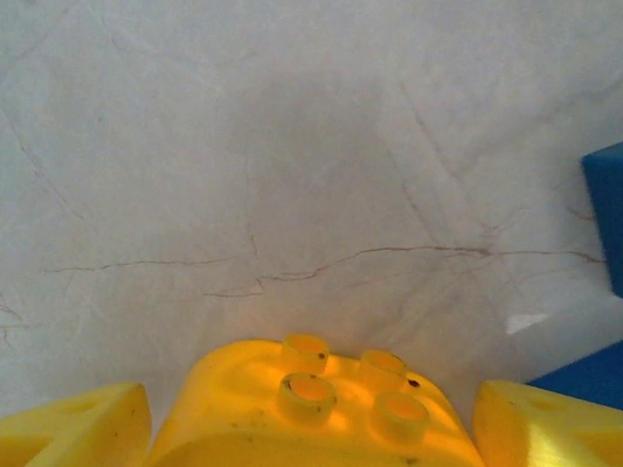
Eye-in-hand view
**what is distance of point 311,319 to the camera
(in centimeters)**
9.7 cm.

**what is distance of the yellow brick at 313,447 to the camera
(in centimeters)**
6.7 cm.

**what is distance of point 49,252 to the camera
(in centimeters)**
9.3 cm.

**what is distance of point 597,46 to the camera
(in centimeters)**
8.7 cm.

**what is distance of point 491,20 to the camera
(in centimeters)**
8.5 cm.

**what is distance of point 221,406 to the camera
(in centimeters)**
7.3 cm.

